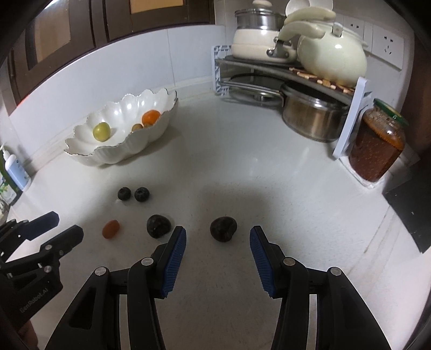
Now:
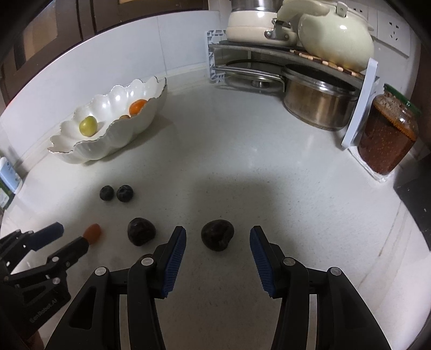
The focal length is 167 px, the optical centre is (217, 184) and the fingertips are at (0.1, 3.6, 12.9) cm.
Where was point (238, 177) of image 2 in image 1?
[240, 183]
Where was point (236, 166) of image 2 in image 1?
[239, 173]
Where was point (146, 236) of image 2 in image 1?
[163, 230]
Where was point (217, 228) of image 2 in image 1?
[223, 223]
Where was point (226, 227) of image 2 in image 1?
[231, 222]
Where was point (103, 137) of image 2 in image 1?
[122, 144]
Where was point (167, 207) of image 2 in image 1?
[180, 207]
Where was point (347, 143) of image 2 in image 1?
[337, 154]
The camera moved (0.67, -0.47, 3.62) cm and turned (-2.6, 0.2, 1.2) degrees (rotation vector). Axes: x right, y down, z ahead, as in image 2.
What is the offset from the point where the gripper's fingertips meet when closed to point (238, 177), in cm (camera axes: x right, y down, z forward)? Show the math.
In image 1: (240, 183)
Lens distortion: small
With the camera's turn undone = (240, 183) rotated by (2.6, -0.2, -1.2) degrees = (239, 175)
Parallax in y = 175 - 177 = -2 px, too small to triangulate
Estimated depth ≈ 20.0 cm
Right of the camera = (x - centre x) × depth / focal length = (238 - 217) × 20.0 / 167 = 2.5 cm
Down from the camera = (y - centre y) × depth / focal length = (177 - 184) × 20.0 / 167 = -0.8 cm
Offset = (right, down, depth) - fingertips = (2.5, -0.8, 20.0) - (0.1, 3.6, 12.9) = (2.4, -4.4, 7.1) cm
Would the fingertips close on that exact spot? no
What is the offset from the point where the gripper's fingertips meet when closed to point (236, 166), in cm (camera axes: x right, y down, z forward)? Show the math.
In image 1: (239, 173)
Lens distortion: small
With the camera's turn undone = (239, 173) rotated by (2.6, -0.2, -1.2) degrees = (238, 165)
Parallax in x = 238 - 236 = 2 px, too small to triangulate
Estimated depth ≈ 21.0 cm
Right of the camera = (x - centre x) × depth / focal length = (236 - 217) × 21.0 / 167 = 2.4 cm
Down from the camera = (y - centre y) × depth / focal length = (166 - 184) × 21.0 / 167 = -2.3 cm
Offset = (right, down, depth) - fingertips = (2.4, -2.3, 21.0) - (0.1, 3.6, 12.9) = (2.3, -5.9, 8.1) cm
Would the fingertips close on that exact spot? no
